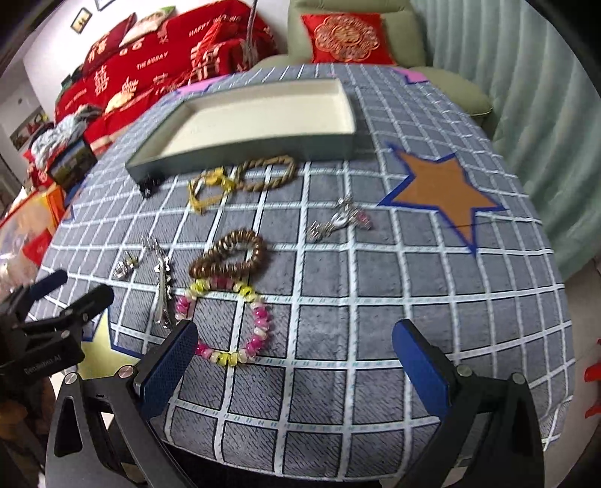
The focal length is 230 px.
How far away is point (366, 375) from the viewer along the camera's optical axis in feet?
0.42

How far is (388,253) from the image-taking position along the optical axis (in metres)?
0.17

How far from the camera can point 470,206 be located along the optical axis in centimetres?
18.2

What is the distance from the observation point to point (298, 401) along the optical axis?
0.12 meters

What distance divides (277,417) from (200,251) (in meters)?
0.14

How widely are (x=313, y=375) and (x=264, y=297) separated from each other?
0.209 feet

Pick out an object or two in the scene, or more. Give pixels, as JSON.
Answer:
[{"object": "pink-and-yellow bead bracelet", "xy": [229, 323]}, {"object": "brown coil hair tie", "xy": [229, 257]}]

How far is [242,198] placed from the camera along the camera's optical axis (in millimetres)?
213

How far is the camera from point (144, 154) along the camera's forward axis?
0.860ft

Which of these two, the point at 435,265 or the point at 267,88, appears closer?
the point at 435,265

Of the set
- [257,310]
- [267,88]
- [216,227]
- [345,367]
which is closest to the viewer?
[345,367]

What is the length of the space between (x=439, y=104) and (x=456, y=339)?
42.7 cm

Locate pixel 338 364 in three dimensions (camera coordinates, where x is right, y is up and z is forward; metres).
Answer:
(0.028, -0.068, 0.133)

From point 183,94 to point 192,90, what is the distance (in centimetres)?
2.7

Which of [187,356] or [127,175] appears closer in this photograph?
[187,356]

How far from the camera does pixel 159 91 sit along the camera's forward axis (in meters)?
0.85

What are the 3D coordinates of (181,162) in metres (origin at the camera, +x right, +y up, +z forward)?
(-0.130, 0.109, 0.230)

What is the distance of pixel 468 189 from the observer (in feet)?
0.63
